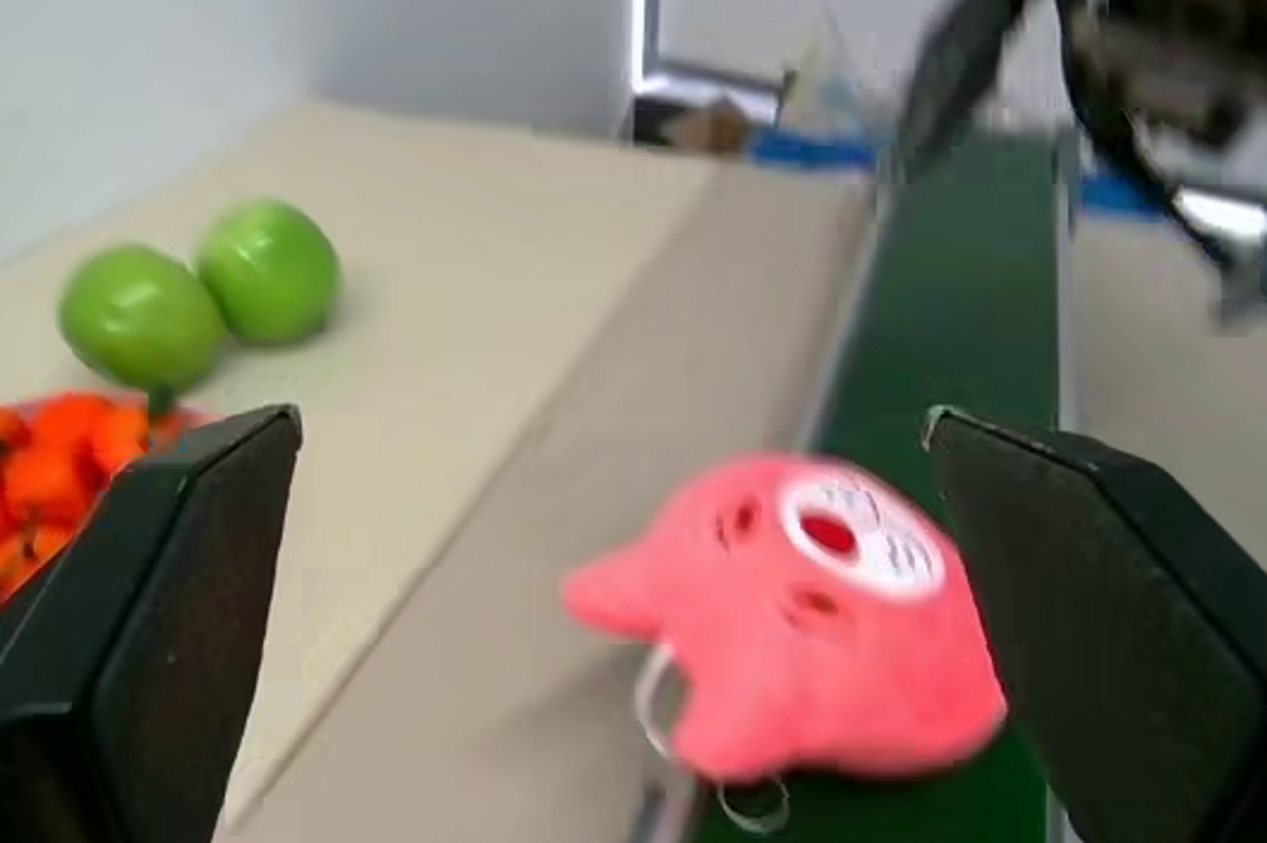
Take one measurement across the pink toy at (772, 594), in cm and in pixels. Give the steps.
Physical span ≈ 9.1 cm
Edges: (692, 482), (901, 774)
Span in the image = √((901 - 692)² + (774 - 482)²) = 359 px
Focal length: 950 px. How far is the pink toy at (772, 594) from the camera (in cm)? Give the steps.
Depth = focal length · physical span / span in the image = 950 · 9.1 / 359 = 24.1 cm
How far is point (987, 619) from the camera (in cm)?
9.4
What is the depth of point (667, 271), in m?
0.57
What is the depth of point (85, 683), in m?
0.06
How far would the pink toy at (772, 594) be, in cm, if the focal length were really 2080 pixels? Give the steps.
Depth = focal length · physical span / span in the image = 2080 · 9.1 / 359 = 52.7 cm
